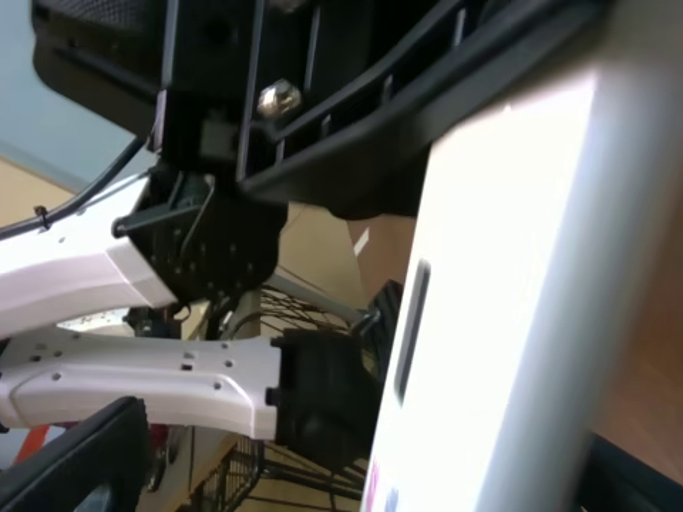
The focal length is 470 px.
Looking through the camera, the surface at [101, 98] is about 192mm away.
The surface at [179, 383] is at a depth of 310mm.
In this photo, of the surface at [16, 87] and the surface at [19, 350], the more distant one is the surface at [16, 87].
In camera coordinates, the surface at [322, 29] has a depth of 95mm.
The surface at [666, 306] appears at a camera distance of 305mm.
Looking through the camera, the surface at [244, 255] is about 226mm away.
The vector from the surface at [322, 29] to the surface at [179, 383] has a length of 273mm.
